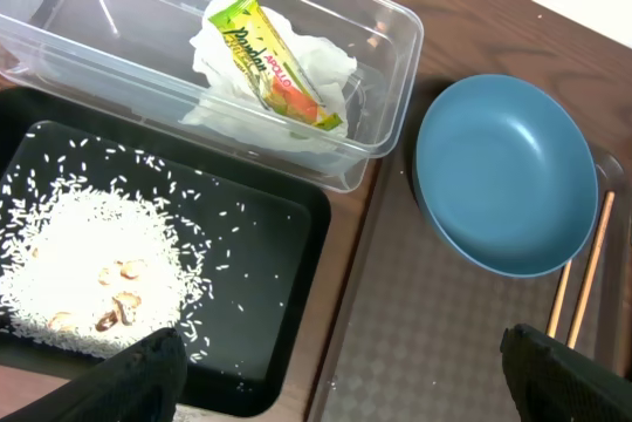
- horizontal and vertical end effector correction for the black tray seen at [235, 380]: Left by 8.7 cm and down by 19.1 cm
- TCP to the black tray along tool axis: 14.9 cm
